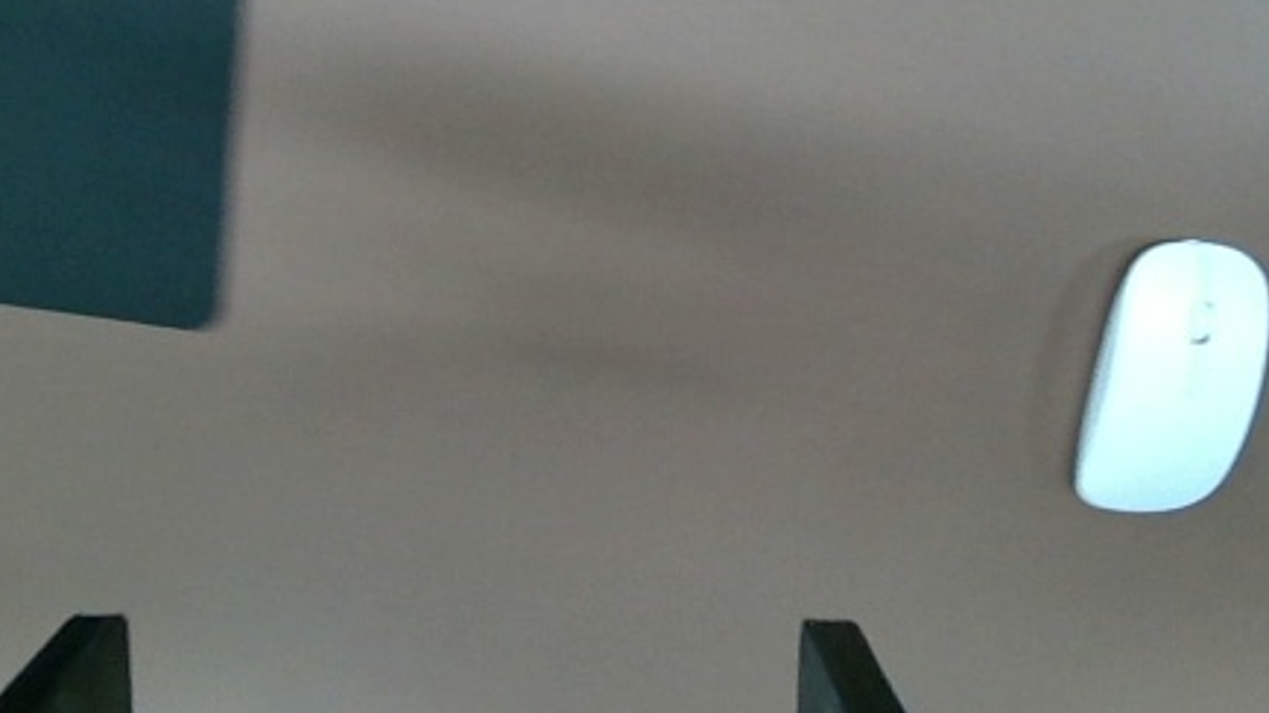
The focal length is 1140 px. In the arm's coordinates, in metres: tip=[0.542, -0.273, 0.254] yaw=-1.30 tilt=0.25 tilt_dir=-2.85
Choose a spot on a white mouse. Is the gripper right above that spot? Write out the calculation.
White mouse: at (1182, 357)
Spot straight below the gripper: (504, 155)
Offset right in the picture: about 0.249 m
Offset up in the picture: about -0.076 m
Picture right, in the arm's axes = (cos(yaw), sin(yaw)) = (cos(-1.30), sin(-1.30)) = (0.267, -0.964)
Picture up, in the arm's axes = (-sin(yaw), cos(yaw)) = (0.964, 0.267)
Move = offset right * picture right + offset up * picture up = 0.249 * (0.267, -0.964) + (-0.076) * (0.964, 0.267) = (-0.007, -0.260) m
Goal = tip + move = (0.542, -0.273) + (-0.007, -0.260) = (0.535, -0.533) m
Length of the move = sqrt((-0.007)^2 + (-0.260)^2) = 0.260 m
Lined up (within 0.02 m)? 0.260 >= 0.02, so no
